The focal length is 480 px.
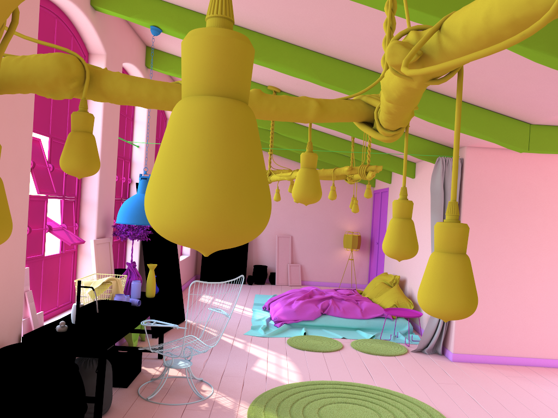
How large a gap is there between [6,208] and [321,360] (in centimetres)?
591

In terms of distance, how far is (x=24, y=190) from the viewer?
3.76 meters

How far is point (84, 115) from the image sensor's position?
1.27m

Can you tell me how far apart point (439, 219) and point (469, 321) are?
1.44 meters

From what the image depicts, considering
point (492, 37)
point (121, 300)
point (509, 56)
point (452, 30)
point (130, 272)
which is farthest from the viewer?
point (130, 272)

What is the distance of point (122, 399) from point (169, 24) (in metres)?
3.72

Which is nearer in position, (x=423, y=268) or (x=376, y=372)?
(x=376, y=372)

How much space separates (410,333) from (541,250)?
2.49m

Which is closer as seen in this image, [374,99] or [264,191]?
[264,191]

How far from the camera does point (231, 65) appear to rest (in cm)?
37

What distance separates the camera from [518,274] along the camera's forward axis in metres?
6.57

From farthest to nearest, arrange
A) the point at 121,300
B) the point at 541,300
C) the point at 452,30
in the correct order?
1. the point at 541,300
2. the point at 121,300
3. the point at 452,30

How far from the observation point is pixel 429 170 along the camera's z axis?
8078mm

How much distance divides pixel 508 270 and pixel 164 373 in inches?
184

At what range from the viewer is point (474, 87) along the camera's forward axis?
440 cm

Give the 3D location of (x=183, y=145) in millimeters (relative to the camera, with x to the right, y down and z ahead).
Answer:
(-70, -51, 355)

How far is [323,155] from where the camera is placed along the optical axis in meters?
10.7

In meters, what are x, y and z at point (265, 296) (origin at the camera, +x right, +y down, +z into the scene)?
(-0.31, 1.80, 10.63)

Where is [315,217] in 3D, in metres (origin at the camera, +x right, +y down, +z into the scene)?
(0.94, 0.09, 12.57)

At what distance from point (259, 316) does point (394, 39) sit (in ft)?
26.5

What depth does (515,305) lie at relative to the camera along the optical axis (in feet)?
21.6

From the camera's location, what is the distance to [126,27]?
5947 mm
